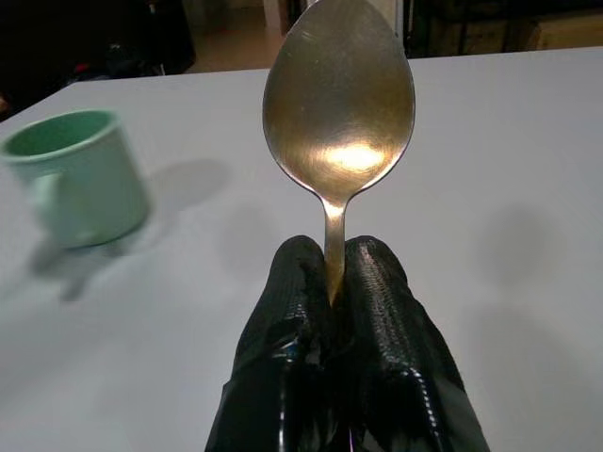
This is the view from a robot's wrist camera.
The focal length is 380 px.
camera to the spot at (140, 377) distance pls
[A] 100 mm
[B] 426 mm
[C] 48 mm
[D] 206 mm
[D]

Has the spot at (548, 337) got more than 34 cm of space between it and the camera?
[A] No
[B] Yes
[A]

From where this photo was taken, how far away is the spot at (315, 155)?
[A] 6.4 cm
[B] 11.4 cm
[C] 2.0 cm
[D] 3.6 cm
[B]

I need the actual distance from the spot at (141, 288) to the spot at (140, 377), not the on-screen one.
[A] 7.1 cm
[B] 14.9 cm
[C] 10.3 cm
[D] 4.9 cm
[A]

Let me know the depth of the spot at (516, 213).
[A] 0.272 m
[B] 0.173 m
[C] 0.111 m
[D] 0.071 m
[A]

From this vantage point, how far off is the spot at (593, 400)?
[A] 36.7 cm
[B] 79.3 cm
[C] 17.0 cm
[C]

